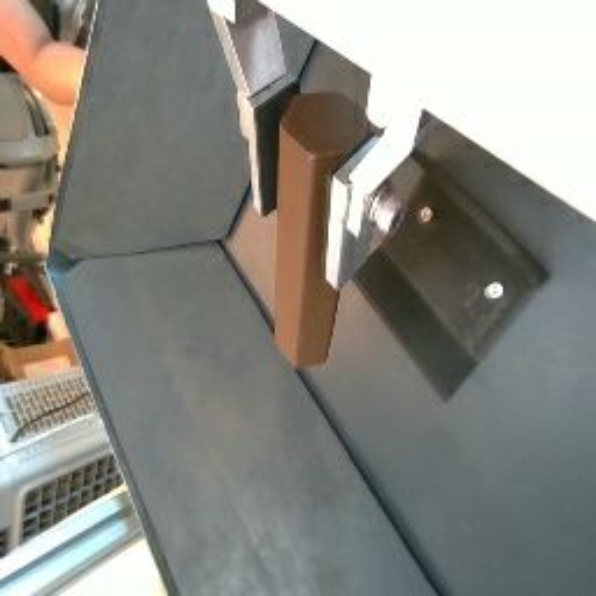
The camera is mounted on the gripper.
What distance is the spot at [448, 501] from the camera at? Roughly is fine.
Approximately 34 cm.

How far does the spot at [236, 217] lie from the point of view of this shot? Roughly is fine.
Approximately 48 cm.

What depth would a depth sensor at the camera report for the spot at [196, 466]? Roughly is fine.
Approximately 39 cm.

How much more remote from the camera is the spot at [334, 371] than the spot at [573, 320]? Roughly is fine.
Approximately 13 cm.

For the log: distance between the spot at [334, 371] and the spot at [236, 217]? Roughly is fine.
Approximately 20 cm.

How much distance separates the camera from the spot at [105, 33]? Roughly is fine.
Approximately 39 cm.

